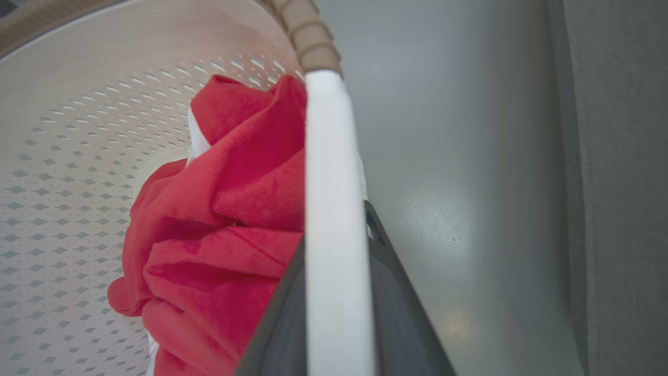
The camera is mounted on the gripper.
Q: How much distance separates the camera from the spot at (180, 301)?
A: Roughly 11.5 centimeters
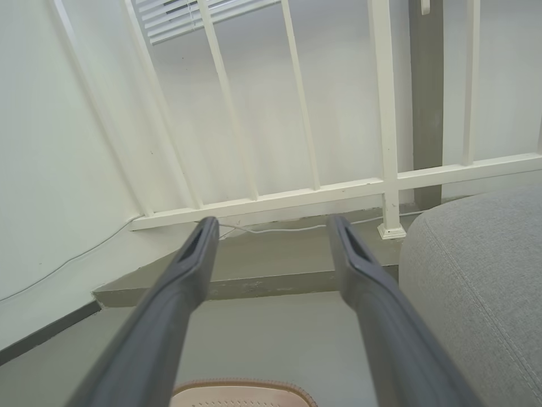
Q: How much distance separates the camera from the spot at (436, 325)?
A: Roughly 35.0 centimeters
